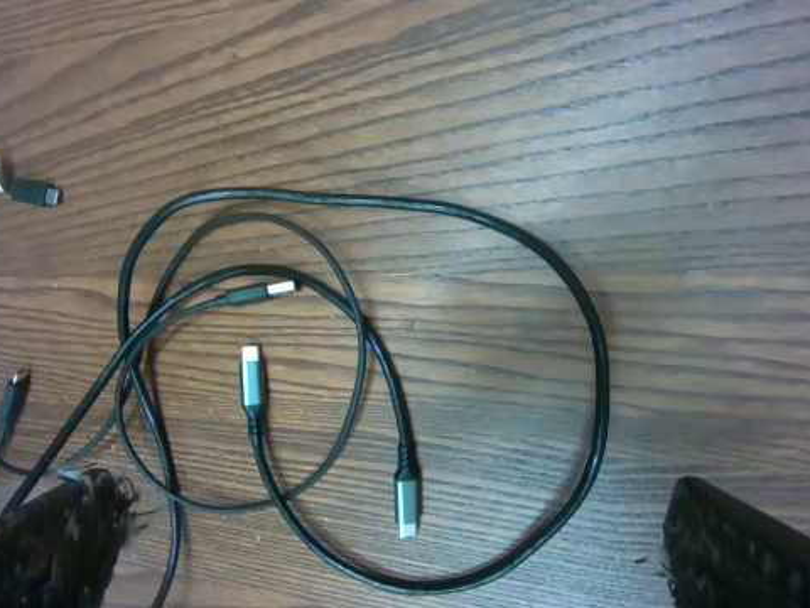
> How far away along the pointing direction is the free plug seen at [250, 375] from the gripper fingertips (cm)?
Close to 15 centimetres.
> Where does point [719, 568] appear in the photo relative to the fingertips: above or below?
In the photo, point [719, 568] is below the fingertips.
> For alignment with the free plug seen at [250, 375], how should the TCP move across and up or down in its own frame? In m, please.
It's 0.07 metres to the left and 0.07 metres down.
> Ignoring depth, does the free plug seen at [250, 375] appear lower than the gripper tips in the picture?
No.
